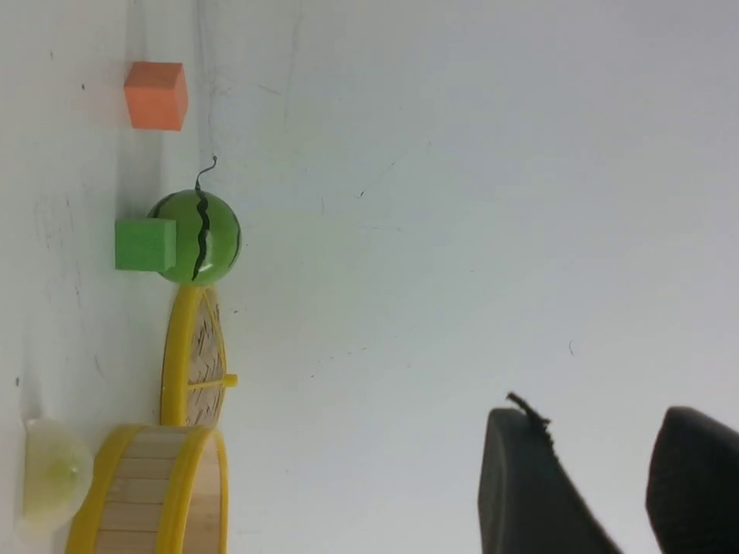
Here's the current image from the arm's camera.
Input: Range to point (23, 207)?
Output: 0.344 m
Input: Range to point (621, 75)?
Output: 0.710 m
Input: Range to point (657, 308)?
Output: 0.769 m
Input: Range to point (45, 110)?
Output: 0.364 m
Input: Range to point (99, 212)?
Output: 0.456 m
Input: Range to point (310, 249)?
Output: 0.772 m
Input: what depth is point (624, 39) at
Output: 0.699 m
